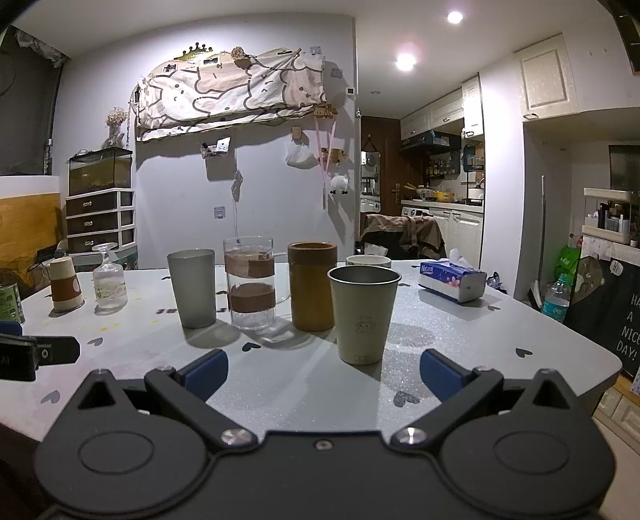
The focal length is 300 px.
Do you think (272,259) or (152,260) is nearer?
(272,259)

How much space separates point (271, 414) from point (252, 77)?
1.439 metres

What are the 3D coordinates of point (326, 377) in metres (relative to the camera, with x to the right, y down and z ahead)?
(0.000, 0.108, 0.312)

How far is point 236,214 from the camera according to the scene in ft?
4.435

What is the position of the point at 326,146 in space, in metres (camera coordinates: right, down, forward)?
(-0.002, -0.620, 1.309)

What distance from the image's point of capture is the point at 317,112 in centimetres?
123.0

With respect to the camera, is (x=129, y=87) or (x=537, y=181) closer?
(x=129, y=87)

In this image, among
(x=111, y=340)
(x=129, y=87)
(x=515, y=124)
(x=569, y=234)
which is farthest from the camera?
(x=569, y=234)

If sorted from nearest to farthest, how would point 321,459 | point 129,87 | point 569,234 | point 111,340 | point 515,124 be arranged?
point 321,459, point 111,340, point 129,87, point 515,124, point 569,234

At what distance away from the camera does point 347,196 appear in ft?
4.569

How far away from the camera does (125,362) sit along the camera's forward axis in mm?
308

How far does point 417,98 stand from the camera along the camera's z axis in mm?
2428

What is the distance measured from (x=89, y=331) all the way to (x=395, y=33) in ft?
6.496

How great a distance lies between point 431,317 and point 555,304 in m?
1.390

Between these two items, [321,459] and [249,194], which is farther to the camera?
[249,194]

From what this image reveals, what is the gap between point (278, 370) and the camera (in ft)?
1.066

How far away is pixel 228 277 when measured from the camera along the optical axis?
41.4 centimetres

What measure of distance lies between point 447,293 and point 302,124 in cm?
110.7

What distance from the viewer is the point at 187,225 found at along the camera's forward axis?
132.6 cm

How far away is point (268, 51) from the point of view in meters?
1.141

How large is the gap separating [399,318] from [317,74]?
124.4 centimetres

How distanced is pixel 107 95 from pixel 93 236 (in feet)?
2.646

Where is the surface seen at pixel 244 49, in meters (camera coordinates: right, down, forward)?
(-0.411, -1.137, 1.122)
